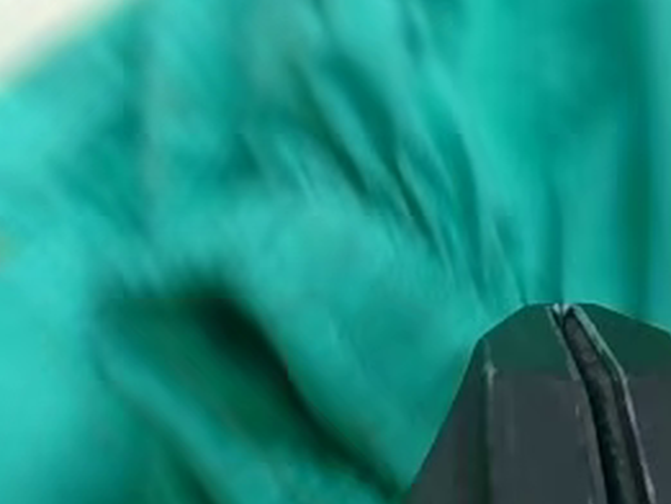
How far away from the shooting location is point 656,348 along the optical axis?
0.251 ft

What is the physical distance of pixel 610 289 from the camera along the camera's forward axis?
0.367ft

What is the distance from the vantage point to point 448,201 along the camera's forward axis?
114 millimetres

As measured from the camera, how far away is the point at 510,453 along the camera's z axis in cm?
6.5

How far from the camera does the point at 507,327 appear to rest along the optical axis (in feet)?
0.266

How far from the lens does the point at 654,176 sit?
117 millimetres

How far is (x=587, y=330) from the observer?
8.0 centimetres

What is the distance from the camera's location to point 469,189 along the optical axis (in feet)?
0.384

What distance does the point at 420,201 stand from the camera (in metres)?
0.112
